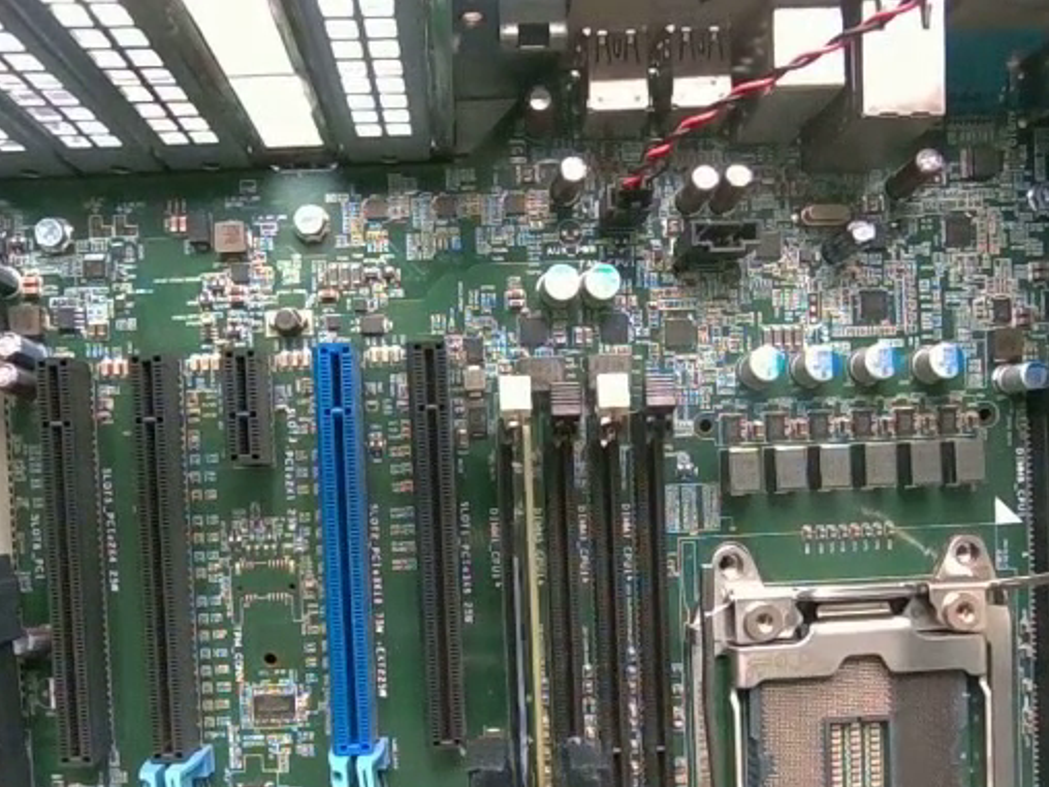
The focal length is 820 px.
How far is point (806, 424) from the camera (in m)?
0.19
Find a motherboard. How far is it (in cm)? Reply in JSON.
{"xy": [277, 575], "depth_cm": 18.7}
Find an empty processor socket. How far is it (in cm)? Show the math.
Position in the image: (855, 740)
Opposite edges: (694, 712), (1014, 712)
Apparent size = 1014 - 694 = 320 px
Real size ~ 7.7 cm
Distance from the camera = focal length * real size / apparent size = 820 * 7.7 / 320 = 19.7 cm
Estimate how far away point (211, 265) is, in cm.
18.6
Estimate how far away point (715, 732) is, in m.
0.19
